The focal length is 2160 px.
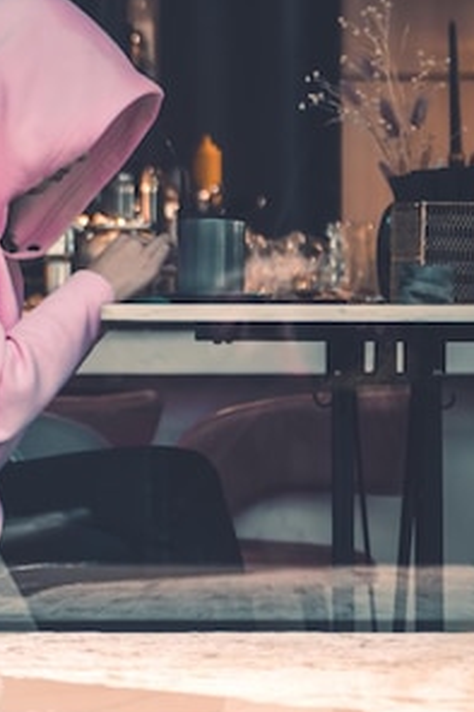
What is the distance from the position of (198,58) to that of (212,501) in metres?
1.42

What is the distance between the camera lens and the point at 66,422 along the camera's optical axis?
141 inches

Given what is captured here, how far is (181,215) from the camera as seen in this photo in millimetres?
4031

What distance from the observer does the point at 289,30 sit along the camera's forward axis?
5.36 m

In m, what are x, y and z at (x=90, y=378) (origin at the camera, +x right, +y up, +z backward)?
(-0.25, -0.04, -3.68)

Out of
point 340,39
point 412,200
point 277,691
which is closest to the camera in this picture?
point 277,691

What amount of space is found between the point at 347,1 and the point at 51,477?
8.24ft

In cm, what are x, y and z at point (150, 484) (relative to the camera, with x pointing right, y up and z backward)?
(-15, -23, -379)

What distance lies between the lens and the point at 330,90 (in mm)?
4885

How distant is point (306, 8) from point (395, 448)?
187cm

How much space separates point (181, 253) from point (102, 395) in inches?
14.2

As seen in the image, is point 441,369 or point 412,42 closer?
point 441,369

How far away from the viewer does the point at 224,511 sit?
392 centimetres

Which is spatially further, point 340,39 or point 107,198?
point 340,39

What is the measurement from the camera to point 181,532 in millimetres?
3753

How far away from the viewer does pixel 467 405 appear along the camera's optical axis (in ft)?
13.1

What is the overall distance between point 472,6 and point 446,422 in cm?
186

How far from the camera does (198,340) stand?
13.1 ft

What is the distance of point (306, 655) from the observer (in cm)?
220

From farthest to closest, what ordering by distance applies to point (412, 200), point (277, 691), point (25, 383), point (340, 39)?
point (340, 39) > point (412, 200) > point (25, 383) > point (277, 691)

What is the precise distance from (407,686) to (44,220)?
5.52 feet

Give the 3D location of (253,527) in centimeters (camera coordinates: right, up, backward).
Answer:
(3, -31, -393)

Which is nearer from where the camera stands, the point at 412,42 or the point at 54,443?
the point at 54,443
